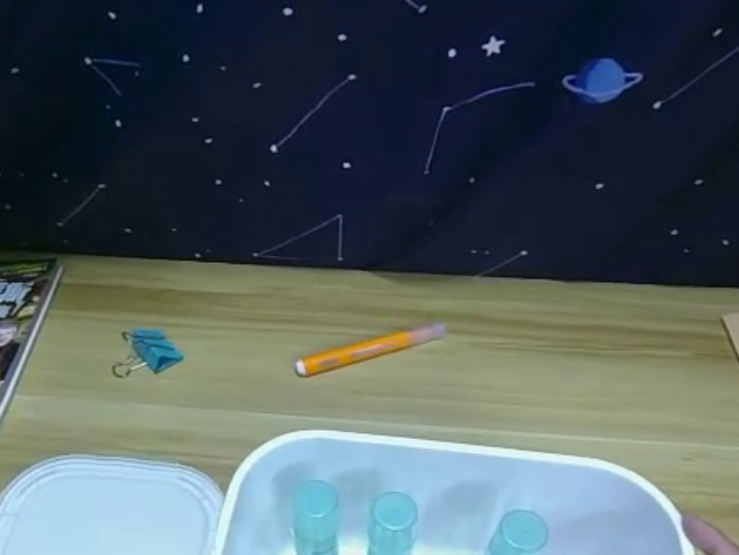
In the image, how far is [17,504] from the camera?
0.516 meters

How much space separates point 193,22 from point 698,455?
0.494 m

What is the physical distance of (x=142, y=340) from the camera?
2.085ft

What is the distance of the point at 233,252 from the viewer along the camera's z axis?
2.356 ft

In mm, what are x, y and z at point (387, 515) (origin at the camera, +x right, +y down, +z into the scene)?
(9, 147, 431)

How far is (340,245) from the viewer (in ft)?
2.278

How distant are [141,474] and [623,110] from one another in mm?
448

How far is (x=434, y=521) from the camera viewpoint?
511 millimetres

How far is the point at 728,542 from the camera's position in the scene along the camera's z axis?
1.315 feet

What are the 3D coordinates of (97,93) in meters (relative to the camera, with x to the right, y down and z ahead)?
(-0.201, -0.150, 0.565)

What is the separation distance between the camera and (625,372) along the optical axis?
0.652m

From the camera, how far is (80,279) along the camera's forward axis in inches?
27.69

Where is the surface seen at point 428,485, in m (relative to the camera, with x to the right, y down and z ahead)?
(0.036, 0.144, 0.487)

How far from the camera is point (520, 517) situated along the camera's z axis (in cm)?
42.1

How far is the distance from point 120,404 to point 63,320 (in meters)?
0.114
